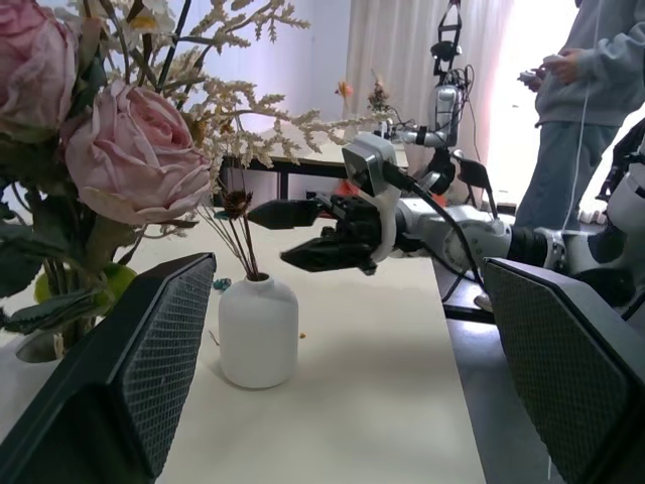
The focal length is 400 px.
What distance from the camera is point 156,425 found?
6.7 centimetres

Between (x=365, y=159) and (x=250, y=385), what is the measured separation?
0.22m

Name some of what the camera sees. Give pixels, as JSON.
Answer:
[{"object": "person", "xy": [590, 100]}]

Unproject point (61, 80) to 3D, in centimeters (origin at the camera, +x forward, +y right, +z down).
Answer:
(11.3, -7.5, -4.7)

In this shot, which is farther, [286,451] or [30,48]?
[286,451]

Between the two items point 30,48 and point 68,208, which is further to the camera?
point 68,208

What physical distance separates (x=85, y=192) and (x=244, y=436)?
25.0cm

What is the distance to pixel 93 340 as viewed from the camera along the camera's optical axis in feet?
0.21

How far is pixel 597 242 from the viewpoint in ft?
1.29

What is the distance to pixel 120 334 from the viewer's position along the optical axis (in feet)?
0.21

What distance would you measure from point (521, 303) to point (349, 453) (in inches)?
10.40

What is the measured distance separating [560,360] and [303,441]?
281mm

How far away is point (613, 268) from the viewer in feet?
1.24

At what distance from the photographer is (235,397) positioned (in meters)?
0.35

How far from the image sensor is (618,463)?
60 mm

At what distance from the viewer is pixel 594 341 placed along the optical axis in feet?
0.21

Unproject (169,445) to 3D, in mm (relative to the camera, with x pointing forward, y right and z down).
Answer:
(74, -29, 38)

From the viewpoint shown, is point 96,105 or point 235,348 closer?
point 96,105
